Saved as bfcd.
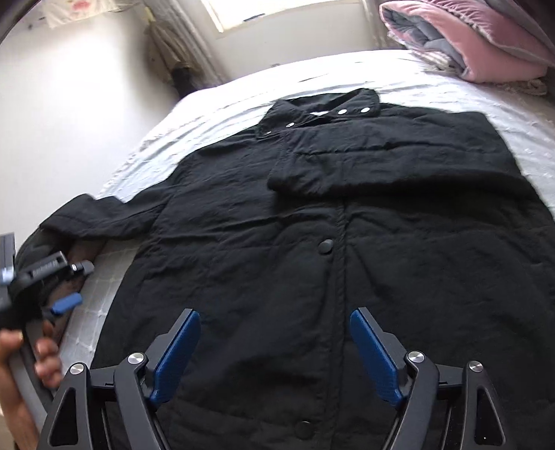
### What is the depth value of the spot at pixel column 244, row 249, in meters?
~0.241 m

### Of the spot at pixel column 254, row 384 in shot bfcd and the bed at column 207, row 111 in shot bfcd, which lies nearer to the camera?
The spot at pixel column 254, row 384 in shot bfcd

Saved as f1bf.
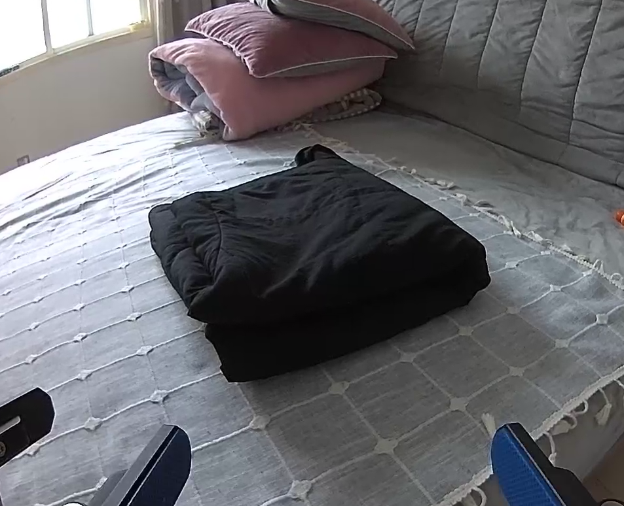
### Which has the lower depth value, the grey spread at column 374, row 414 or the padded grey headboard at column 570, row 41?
The grey spread

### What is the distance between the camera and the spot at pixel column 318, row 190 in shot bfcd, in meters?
~0.253 m

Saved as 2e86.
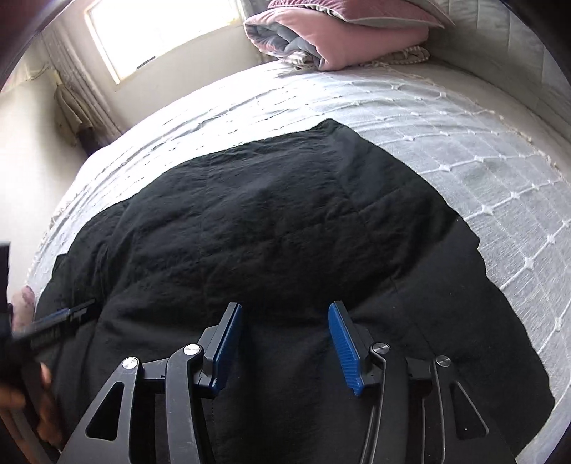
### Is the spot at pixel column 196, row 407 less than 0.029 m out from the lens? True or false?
False

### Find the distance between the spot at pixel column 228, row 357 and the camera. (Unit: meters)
~0.080 m

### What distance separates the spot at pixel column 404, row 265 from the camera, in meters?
~0.108 m

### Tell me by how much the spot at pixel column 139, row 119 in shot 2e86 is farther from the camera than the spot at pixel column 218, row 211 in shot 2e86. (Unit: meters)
~1.441 m

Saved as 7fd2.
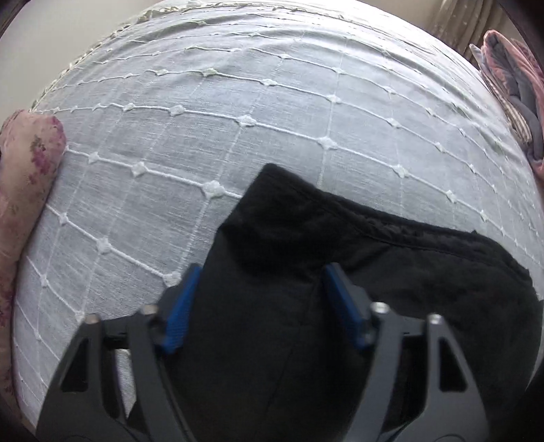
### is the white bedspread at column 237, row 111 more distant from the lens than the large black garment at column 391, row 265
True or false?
True

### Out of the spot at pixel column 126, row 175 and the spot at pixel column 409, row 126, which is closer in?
The spot at pixel column 126, row 175

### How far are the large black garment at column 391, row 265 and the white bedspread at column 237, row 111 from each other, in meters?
~0.176 m

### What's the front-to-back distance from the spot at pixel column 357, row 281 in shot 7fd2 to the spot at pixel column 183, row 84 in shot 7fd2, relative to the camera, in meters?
~0.067 m

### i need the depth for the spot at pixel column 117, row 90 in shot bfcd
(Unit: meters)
~1.294 m

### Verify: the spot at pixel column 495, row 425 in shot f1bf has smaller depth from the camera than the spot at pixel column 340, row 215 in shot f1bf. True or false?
True

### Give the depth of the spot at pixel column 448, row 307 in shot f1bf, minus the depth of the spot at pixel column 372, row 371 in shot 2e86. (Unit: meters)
0.338 m

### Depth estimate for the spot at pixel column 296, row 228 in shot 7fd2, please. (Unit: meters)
~0.121 m

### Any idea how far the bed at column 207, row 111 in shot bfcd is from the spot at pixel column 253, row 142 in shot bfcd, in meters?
~0.548 m

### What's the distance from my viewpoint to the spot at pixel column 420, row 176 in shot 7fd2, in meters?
~0.164 m

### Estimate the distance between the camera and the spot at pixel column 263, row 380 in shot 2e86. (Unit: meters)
~0.092 m

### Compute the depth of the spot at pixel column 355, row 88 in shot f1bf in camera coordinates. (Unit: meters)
~1.129 m

